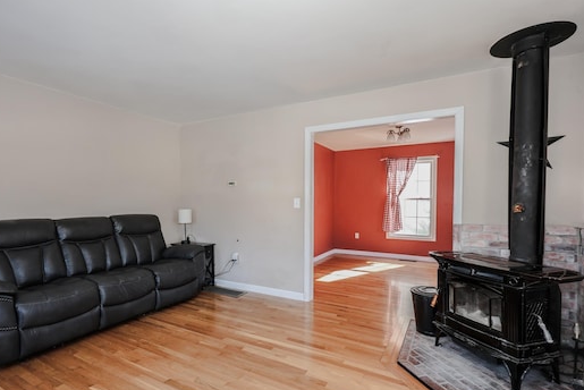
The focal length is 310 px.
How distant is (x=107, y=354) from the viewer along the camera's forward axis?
237 cm

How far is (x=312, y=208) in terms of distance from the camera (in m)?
3.88

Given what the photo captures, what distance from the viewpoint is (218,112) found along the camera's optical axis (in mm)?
4258

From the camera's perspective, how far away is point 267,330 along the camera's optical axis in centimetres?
292

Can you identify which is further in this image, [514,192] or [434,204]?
[434,204]

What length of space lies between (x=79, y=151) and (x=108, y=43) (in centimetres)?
178

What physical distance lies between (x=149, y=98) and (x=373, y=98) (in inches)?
102

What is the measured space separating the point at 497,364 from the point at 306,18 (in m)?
2.83

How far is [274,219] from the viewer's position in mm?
4071

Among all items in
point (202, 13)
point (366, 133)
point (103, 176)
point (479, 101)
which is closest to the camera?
point (202, 13)

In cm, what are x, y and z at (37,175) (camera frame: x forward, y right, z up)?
(313, -271, 21)

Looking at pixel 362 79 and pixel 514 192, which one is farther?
pixel 362 79

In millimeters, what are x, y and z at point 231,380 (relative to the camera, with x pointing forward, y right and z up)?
(2074, -426, -1306)

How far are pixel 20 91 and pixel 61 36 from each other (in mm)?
1347

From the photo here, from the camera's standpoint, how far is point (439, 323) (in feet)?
8.54

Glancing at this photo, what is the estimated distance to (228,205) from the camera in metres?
4.43

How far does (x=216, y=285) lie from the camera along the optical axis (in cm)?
439

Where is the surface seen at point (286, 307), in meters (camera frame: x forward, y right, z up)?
(3.57, -0.07, -1.34)

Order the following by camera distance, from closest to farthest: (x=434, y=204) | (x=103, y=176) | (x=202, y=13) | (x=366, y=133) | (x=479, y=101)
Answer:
(x=202, y=13), (x=479, y=101), (x=103, y=176), (x=366, y=133), (x=434, y=204)

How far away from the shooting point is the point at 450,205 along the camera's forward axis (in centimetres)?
624

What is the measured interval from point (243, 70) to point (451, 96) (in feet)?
6.60

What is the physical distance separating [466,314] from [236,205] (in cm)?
300

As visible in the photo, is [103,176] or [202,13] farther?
[103,176]
